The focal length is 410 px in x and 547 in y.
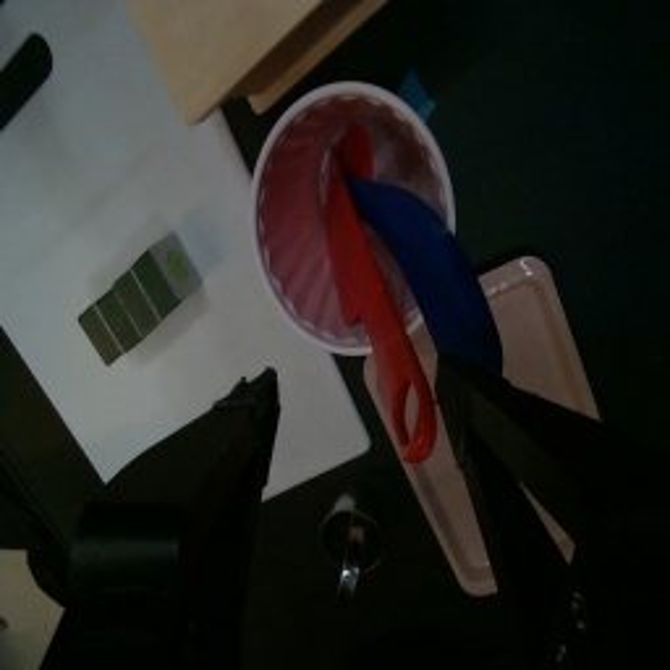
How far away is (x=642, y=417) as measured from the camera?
1.058 feet

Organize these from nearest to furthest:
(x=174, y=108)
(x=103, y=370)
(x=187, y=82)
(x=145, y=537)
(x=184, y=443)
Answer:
(x=145, y=537), (x=184, y=443), (x=187, y=82), (x=174, y=108), (x=103, y=370)

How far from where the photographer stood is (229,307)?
34.4cm

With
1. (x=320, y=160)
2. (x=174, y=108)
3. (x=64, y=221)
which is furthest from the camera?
(x=64, y=221)

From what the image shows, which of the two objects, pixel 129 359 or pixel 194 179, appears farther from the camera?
pixel 129 359

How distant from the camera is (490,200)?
288 millimetres

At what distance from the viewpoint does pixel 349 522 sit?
0.38 metres

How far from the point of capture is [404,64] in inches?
10.62

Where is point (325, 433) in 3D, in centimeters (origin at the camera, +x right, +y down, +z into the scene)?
(-1.1, 6.5, 36.9)

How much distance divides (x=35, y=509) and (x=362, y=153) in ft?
1.53

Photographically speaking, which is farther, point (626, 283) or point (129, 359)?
point (129, 359)

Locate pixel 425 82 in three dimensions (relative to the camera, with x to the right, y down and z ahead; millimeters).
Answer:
(58, -127, 271)

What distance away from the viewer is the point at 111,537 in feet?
0.23

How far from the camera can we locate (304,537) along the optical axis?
0.41 m

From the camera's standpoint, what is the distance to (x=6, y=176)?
0.34m

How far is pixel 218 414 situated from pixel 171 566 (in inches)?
1.60

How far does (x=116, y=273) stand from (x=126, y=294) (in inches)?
2.03

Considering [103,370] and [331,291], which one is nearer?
[331,291]

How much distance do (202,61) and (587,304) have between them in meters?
0.28

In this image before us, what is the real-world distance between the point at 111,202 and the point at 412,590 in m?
0.39

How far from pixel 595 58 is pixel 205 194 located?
0.903ft

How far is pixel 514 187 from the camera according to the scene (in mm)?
283

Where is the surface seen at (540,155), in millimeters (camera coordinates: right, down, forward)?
(137, -91, 275)
